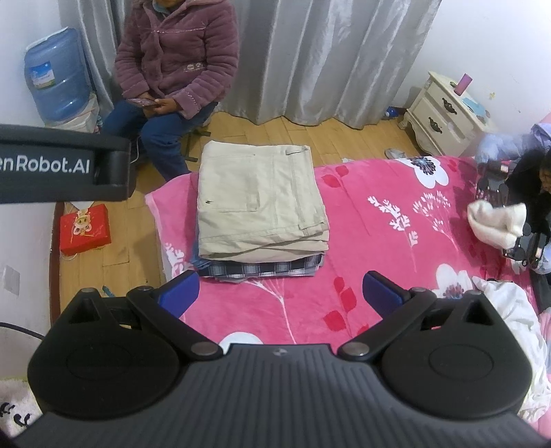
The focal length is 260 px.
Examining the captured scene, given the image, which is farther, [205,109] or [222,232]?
[205,109]

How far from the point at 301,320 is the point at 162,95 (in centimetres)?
83.2

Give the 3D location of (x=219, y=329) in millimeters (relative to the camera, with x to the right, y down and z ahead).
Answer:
(-114, 191, 457)

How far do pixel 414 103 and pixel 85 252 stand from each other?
6.440 feet

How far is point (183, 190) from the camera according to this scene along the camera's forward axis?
0.574m

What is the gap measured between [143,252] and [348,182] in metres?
0.750

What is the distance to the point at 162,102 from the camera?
0.682 metres

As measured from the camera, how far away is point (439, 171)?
31.02 inches

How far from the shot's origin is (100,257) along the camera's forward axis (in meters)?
0.806

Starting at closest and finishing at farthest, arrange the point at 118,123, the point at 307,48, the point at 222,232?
1. the point at 222,232
2. the point at 118,123
3. the point at 307,48

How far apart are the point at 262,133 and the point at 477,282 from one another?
120.6cm

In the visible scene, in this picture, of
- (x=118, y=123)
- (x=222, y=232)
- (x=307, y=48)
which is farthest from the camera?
(x=307, y=48)

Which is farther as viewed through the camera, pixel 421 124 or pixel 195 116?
pixel 421 124

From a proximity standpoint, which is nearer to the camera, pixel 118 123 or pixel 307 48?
pixel 118 123

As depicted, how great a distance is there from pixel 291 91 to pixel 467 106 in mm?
1034

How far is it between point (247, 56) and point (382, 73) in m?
0.760

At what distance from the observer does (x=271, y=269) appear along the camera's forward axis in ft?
1.627

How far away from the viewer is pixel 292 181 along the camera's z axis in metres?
0.480

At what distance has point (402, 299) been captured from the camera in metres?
0.091

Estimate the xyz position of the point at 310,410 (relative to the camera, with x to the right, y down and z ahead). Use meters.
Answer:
(0.006, 0.036, 0.042)

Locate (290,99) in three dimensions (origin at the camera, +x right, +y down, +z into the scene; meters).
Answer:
(0.063, -0.721, 1.297)

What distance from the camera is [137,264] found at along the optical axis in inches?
32.88

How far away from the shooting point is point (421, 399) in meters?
0.040
